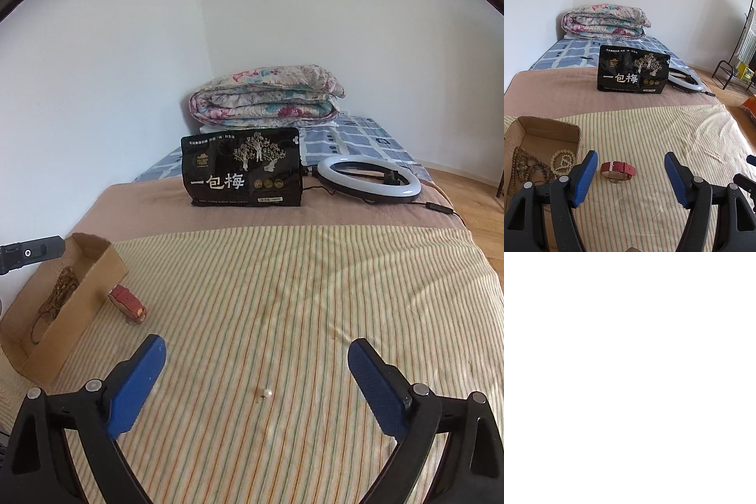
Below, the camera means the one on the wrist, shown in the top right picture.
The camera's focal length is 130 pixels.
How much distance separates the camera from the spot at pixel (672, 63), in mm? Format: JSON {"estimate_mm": 789}
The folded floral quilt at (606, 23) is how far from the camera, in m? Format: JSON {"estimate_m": 0.794}
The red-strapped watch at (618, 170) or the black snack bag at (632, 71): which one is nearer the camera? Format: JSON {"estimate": "red-strapped watch"}
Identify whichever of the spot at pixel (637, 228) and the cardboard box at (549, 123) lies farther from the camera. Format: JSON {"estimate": "cardboard box at (549, 123)"}
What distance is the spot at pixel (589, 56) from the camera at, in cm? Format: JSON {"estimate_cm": 59.6}
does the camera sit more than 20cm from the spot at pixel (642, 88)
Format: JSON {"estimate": true}
